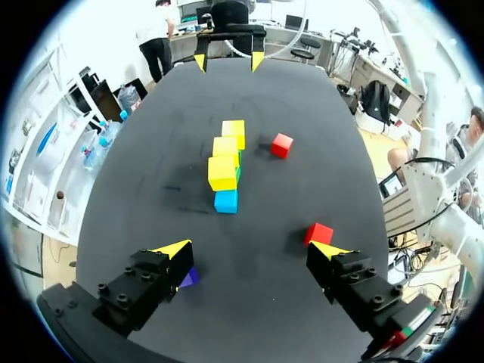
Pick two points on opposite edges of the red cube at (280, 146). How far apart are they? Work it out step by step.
True size ≈ 3.8 cm
Opposite edges: (277, 155), (285, 136)
Size in the image = sqrt((285 - 277)^2 + (155 - 136)^2) = 21 px
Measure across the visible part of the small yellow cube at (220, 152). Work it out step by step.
True size ≈ 3.0 cm
Opposite edges: (212, 152), (237, 152)
Size in the image = 237 - 212 = 25 px
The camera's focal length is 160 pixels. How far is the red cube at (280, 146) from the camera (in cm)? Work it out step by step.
Depth = focal length * true size / size in the image = 160 * 3.8 / 21 = 29.0 cm
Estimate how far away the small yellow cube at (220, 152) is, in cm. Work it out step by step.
Depth = focal length * true size / size in the image = 160 * 3.0 / 25 = 19.2 cm
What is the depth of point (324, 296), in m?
0.18
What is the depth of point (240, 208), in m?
0.25
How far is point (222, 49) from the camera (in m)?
2.18
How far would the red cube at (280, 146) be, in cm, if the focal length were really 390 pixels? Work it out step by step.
Depth = focal length * true size / size in the image = 390 * 3.8 / 21 = 70.6 cm
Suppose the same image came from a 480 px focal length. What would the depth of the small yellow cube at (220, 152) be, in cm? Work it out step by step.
Depth = focal length * true size / size in the image = 480 * 3.0 / 25 = 57.6 cm
